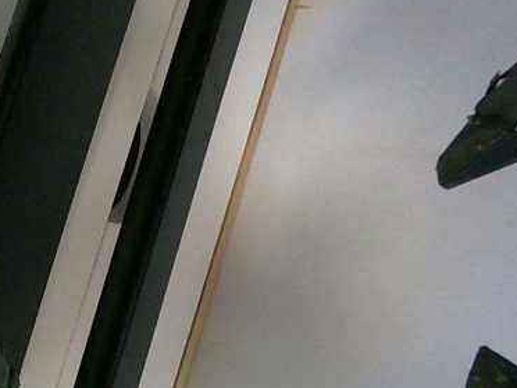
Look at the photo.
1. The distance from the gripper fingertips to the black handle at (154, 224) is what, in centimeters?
About 3.0 centimeters straight-line.
